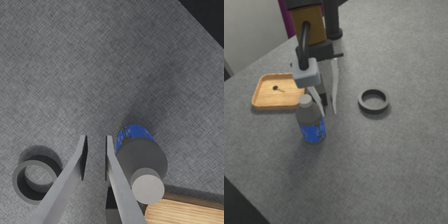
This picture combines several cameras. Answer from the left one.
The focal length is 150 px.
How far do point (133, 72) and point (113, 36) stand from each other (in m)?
0.075

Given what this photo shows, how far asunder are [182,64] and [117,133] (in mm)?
174

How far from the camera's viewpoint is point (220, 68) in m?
0.267

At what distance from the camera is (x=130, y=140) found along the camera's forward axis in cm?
18.9

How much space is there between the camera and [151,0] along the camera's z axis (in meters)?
0.258

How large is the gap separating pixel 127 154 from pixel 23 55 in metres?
0.273

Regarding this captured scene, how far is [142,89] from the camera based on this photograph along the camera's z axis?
278 millimetres

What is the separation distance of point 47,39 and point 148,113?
23.9 cm

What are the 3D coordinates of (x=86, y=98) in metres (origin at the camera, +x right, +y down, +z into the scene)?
(-0.050, -0.026, 0.286)

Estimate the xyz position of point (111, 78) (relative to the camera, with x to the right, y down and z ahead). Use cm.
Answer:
(-0.1, -6.3, 27.9)

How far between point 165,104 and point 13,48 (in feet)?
1.023

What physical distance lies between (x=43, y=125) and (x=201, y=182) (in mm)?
335

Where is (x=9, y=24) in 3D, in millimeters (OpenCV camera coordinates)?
(-197, -168, 276)

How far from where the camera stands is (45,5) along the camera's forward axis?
0.880ft

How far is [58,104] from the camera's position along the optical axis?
0.953 ft

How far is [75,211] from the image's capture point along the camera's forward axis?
1.044 ft

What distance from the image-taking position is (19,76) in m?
0.288

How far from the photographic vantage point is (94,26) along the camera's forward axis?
26.9cm
